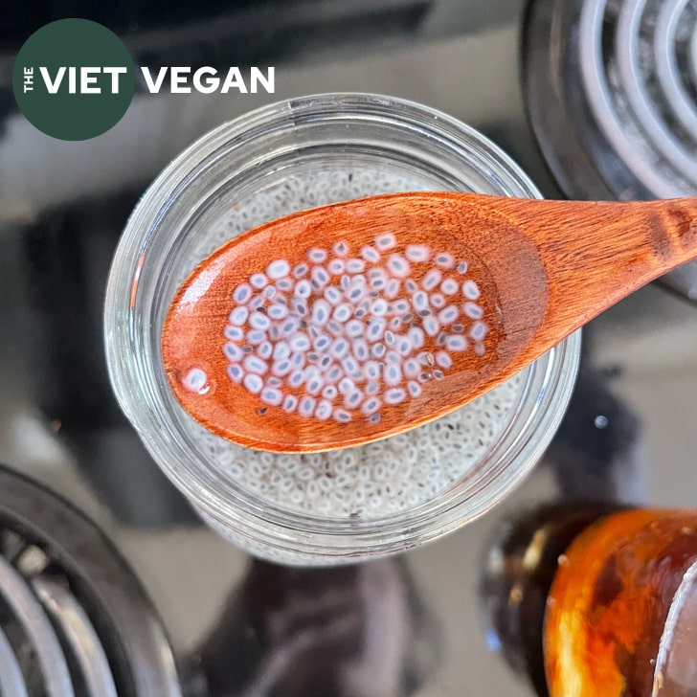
Query: How long is the clump of seeds in spoon located at <349, 327>?
Result: around 2.1 inches
Query: Is the jar rim located at <135, 330>'s width under 6.4 inches? Reply YES or NO.
Result: YES
Query: Tell me if the clump of seeds in spoon located at <349, 327> is wider than 0.6 inches. Reply YES or NO.
Result: YES
Query: I'm curious how wide the glass jar located at <350, 477> is.
Result: around 3.2 inches
Query: If I'm looking through this camera, how far away is the wooden spoon located at <399, 307>?
Result: around 7.1 inches
Query: Tell me the distance between the wooden spoon located at <399, 307> and the glass jar located at <350, 477>.
Result: around 1.3 inches
